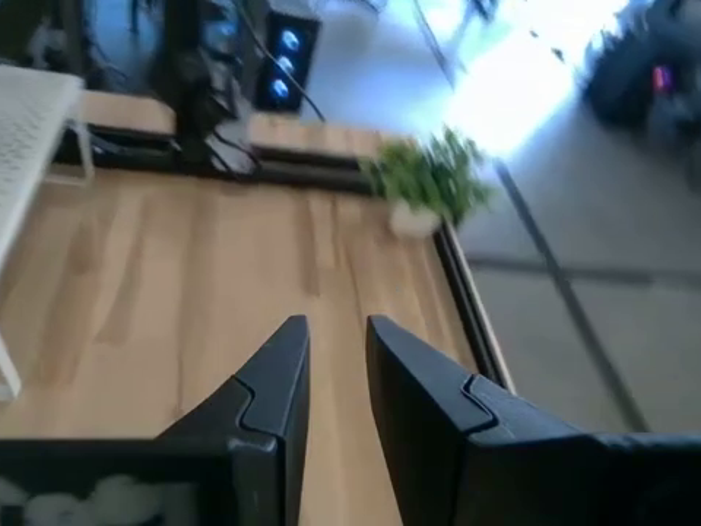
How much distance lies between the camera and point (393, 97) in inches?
111.03

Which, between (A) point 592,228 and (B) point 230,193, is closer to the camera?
(B) point 230,193

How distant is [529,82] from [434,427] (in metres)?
3.859

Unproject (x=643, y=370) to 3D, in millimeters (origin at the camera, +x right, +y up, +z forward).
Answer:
(1108, -409, 1920)

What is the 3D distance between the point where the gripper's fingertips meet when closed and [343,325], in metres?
0.475

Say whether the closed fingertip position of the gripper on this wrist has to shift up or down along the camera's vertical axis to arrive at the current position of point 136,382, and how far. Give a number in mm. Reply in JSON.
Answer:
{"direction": "down", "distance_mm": 103}

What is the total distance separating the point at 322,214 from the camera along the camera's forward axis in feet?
2.298

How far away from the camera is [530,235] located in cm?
229.4

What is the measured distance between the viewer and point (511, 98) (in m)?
3.235

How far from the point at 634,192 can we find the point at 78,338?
304.7cm

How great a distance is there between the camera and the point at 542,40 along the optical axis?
415.4 centimetres

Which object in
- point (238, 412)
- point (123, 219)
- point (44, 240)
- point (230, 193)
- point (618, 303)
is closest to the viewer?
point (238, 412)

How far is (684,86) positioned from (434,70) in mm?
1549

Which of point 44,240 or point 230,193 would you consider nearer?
point 44,240

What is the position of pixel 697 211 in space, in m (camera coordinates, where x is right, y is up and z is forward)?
(1.945, 0.294, 2.865)

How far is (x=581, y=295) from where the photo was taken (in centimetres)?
211.5

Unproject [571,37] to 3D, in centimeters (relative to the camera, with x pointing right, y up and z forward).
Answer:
(184.4, 189.7, 414.8)

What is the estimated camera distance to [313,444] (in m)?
0.472

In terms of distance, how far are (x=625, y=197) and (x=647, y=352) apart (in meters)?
1.104

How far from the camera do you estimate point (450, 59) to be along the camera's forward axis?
3396mm

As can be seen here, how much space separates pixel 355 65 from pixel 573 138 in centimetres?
142.5

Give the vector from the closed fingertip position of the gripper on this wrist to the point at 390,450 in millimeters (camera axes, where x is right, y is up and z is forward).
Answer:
(8, -18, -19)

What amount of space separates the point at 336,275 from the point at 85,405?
33.0 cm

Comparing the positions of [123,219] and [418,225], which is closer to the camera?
[123,219]

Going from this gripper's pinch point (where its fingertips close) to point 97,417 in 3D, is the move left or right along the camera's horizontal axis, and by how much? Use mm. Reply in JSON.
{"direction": "left", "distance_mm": 239}

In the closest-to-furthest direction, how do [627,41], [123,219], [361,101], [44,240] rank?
1. [44,240]
2. [123,219]
3. [361,101]
4. [627,41]

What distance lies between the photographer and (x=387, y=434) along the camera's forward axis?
0.092 meters
